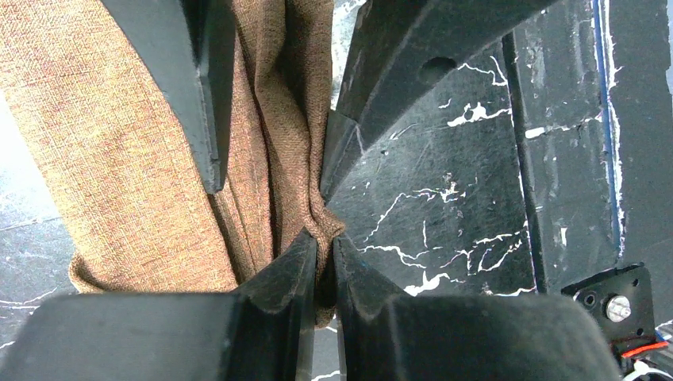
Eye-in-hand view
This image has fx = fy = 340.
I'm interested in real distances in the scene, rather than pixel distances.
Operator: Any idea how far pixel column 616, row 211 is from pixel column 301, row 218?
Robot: Close to 23.9 cm.
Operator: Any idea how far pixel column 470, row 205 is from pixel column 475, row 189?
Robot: Close to 1.0 cm.
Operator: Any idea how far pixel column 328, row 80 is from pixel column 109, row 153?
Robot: Close to 10.5 cm.
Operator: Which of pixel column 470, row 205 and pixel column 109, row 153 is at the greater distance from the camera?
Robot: It's pixel column 470, row 205.
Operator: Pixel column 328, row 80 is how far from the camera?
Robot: Somewhere near 14.3 cm.
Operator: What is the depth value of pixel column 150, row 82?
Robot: It's about 15.4 cm away.
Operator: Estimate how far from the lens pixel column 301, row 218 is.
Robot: About 13.7 cm from the camera.
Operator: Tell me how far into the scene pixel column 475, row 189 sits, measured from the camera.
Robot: Its depth is about 21.3 cm.
